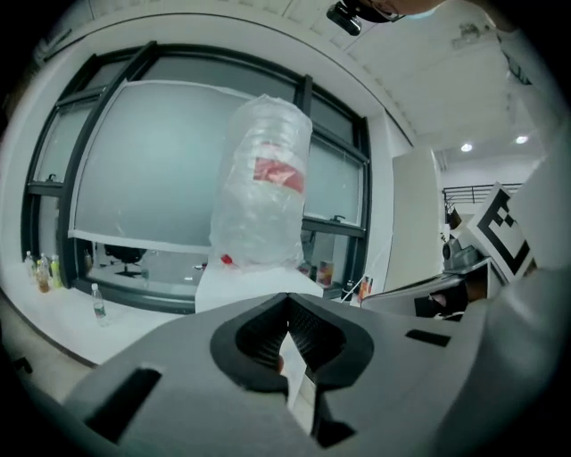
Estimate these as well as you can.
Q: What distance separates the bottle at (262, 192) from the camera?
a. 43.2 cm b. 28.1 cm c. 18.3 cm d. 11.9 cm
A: b
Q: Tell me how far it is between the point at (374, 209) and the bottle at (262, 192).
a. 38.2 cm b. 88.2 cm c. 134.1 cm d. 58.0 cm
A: c
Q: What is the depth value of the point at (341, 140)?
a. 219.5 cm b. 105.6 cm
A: b
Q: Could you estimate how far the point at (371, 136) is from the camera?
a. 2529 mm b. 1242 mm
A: b
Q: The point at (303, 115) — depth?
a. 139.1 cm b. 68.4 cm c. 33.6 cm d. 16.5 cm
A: c
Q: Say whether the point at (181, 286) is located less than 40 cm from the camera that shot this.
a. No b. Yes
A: a
